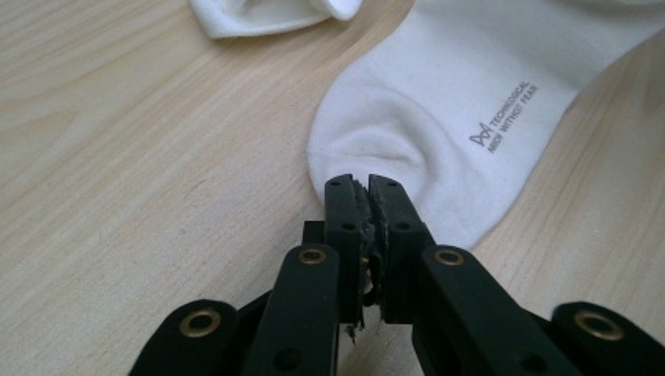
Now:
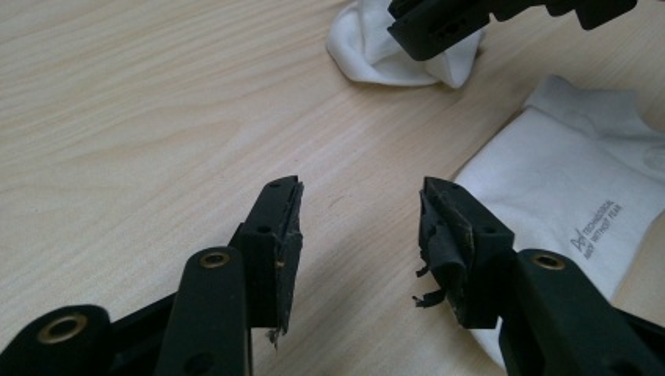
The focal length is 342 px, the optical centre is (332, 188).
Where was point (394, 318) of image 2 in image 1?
hidden
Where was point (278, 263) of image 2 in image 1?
on the gripper
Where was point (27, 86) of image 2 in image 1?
out of view
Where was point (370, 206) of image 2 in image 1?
[238, 186]
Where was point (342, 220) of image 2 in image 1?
[201, 210]
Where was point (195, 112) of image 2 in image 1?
[16, 108]
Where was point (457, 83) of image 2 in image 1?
[345, 14]
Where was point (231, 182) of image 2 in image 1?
[61, 188]
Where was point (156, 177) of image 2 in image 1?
out of view
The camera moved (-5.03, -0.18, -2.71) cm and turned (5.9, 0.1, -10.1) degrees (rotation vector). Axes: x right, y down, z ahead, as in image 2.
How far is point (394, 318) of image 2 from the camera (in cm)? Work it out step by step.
Match in image 1: hidden, so can't triangulate
Estimated depth ~ 12.3 cm
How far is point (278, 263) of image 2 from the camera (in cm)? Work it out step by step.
Match in image 1: it moves with the camera, so can't triangulate
Estimated depth ~ 7.3 cm
